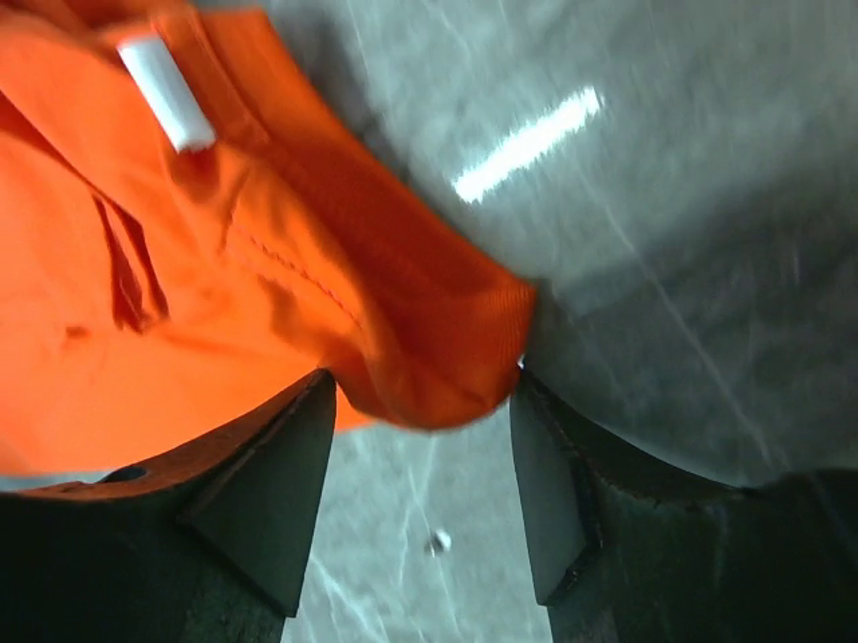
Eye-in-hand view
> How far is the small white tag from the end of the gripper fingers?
roughly 10.6 cm
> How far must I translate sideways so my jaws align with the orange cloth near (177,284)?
left: 8.8 cm
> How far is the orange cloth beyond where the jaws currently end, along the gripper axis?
roughly 4.6 cm
